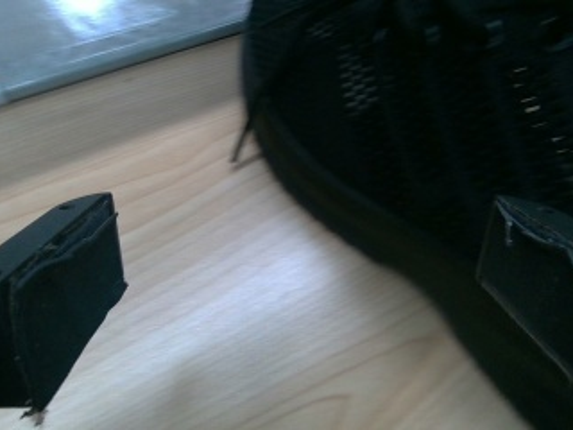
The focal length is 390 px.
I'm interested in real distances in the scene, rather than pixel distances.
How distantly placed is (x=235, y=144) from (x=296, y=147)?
0.144ft

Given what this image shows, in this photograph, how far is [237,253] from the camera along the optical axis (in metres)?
0.164

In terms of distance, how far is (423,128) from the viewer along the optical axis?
135mm

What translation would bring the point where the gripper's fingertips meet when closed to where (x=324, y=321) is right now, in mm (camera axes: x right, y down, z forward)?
(8, 35, 39)

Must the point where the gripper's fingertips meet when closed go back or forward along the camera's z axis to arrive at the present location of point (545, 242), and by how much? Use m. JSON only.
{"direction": "back", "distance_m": 0.037}

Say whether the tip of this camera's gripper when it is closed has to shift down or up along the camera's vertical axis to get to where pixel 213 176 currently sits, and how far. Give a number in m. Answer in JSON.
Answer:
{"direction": "up", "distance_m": 0.025}

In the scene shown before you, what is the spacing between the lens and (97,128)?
193 millimetres

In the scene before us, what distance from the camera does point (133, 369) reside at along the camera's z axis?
135 millimetres

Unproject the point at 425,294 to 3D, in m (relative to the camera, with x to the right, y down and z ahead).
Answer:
(0.057, 0.033, 0.162)

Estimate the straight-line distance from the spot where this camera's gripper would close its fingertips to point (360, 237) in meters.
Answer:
0.055

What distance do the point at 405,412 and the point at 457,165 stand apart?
0.287ft

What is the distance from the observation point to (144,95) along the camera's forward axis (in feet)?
0.683

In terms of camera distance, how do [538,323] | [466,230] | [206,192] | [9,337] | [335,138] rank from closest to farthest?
[9,337]
[538,323]
[466,230]
[335,138]
[206,192]

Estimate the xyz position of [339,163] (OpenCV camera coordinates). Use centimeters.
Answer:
(2.1, -2.0, 15.5)

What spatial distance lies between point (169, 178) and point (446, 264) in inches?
4.91

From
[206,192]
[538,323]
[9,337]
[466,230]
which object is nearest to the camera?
[9,337]

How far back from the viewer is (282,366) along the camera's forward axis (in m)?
0.141

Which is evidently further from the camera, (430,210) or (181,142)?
(181,142)

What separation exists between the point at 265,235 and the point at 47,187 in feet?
0.335

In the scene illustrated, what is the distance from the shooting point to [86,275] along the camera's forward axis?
7.8 cm

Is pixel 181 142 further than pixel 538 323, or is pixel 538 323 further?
pixel 181 142

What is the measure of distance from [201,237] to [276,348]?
0.056m

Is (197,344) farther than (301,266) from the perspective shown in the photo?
No

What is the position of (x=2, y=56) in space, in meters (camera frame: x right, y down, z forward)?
(-0.157, -0.088, 0.207)

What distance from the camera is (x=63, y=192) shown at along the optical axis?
6.74 inches

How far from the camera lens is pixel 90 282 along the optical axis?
79 mm

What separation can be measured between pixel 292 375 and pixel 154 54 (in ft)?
0.626
